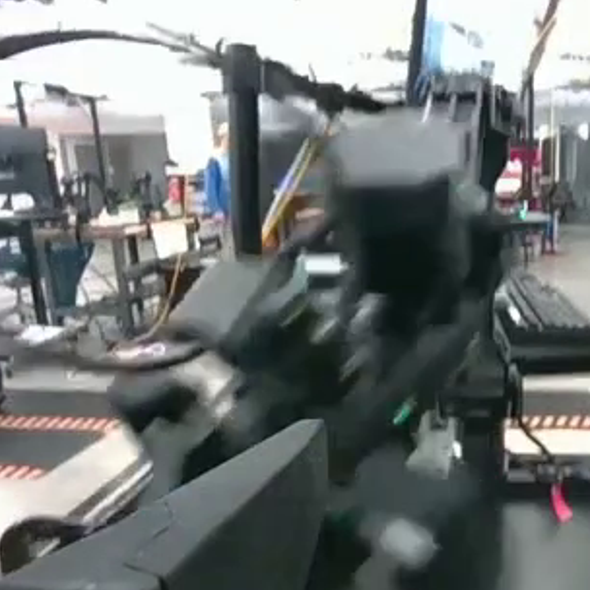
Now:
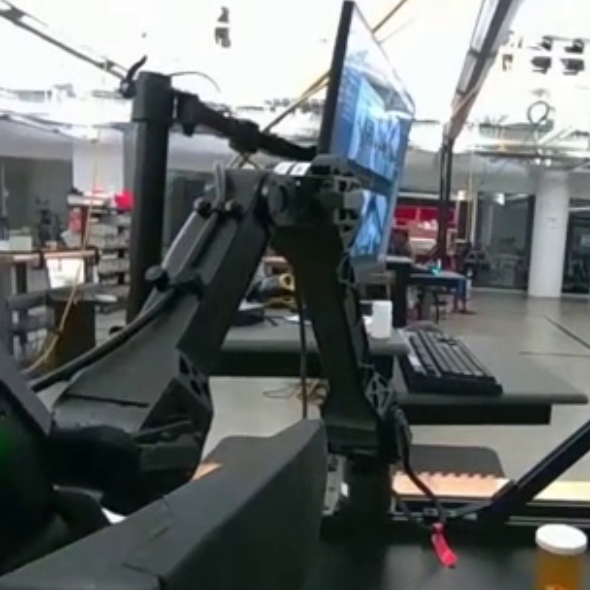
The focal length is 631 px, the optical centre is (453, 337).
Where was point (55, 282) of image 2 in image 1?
[162, 251]
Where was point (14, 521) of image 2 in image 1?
hidden
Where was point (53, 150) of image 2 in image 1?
[148, 124]
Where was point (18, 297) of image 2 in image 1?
[132, 268]
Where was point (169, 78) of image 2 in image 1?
[255, 47]
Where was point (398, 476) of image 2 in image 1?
[512, 434]
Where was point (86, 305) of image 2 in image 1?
[191, 272]
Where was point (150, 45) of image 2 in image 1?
[227, 10]
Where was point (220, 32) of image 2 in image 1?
out of view
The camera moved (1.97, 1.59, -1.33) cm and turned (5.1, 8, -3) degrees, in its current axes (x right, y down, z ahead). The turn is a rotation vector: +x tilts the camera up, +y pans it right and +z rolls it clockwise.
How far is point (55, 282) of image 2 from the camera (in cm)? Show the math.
Match in image 1: (162, 251)
Lens distortion: small
With the camera's turn undone = (162, 251) rotated by (-5.1, -8, 3) degrees = (55, 285)
Parallax in y = 285 - 282 = 3 px, too small to triangulate
Estimated depth ≈ 381.1 cm
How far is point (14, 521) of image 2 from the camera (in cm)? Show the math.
Match in image 1: hidden, so can't triangulate
Estimated depth ≈ 25.5 cm
